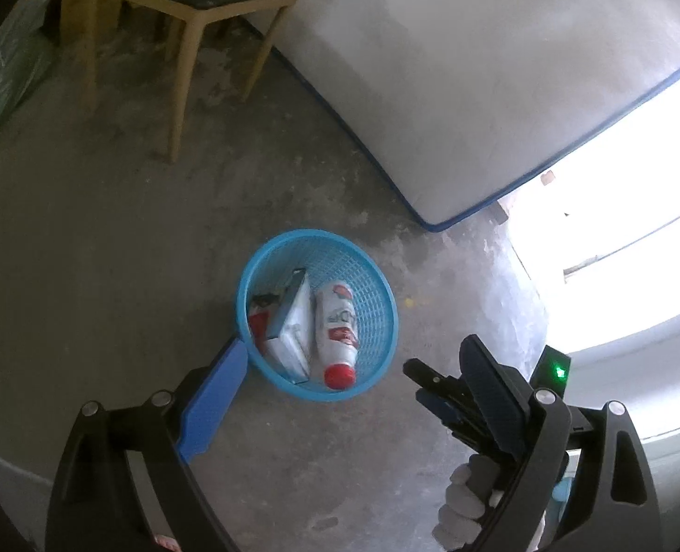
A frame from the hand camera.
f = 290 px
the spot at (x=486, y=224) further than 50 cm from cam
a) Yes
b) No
a
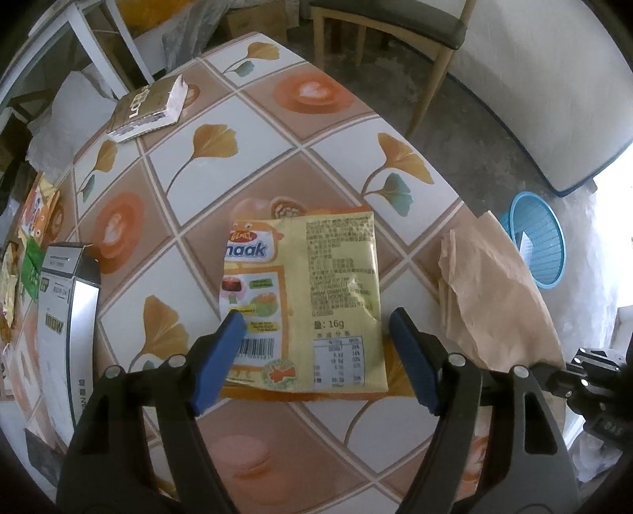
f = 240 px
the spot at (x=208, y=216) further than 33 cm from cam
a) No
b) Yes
a
